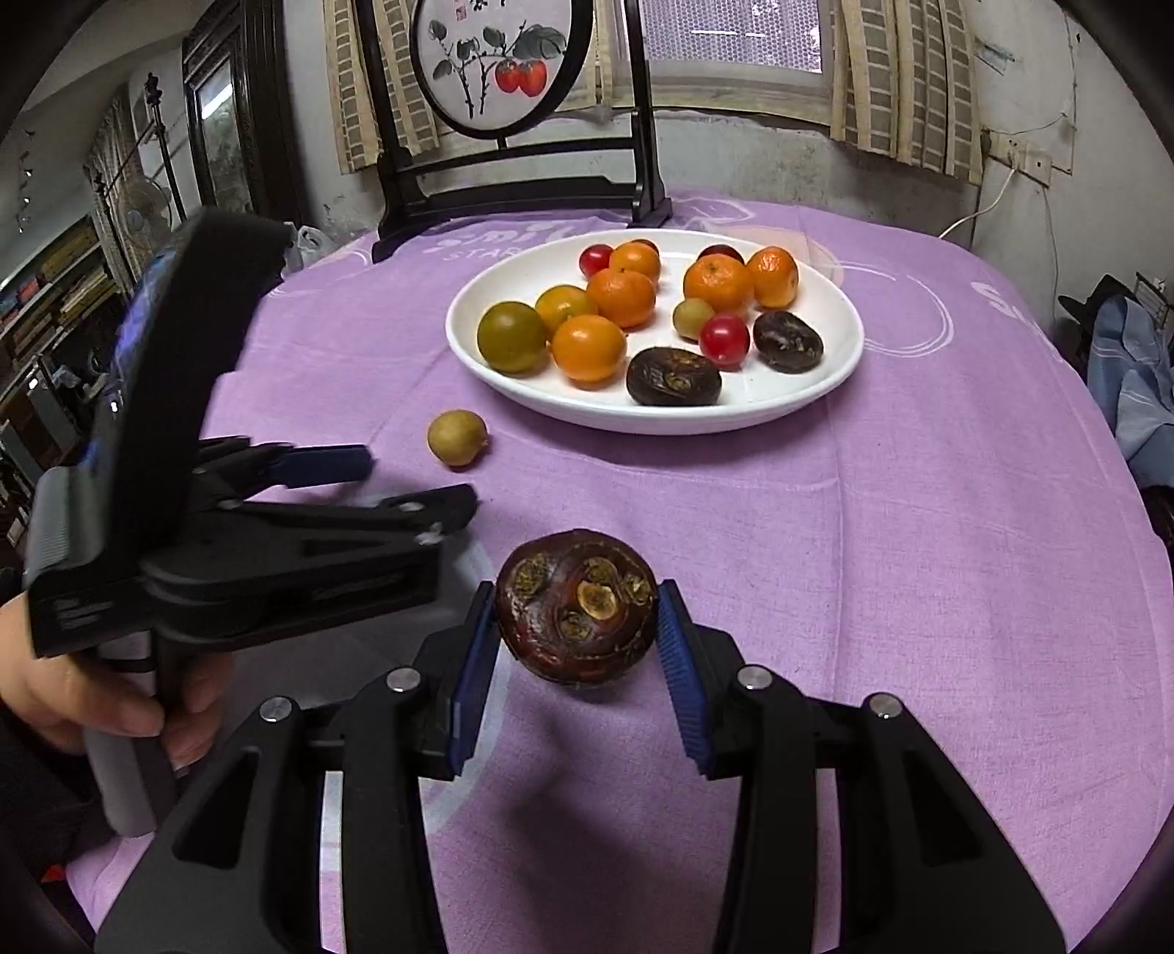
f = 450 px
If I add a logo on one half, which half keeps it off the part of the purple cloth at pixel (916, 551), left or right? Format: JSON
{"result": "left"}

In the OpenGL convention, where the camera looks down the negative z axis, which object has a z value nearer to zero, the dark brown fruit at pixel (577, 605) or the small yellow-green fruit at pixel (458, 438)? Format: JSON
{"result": "the dark brown fruit"}

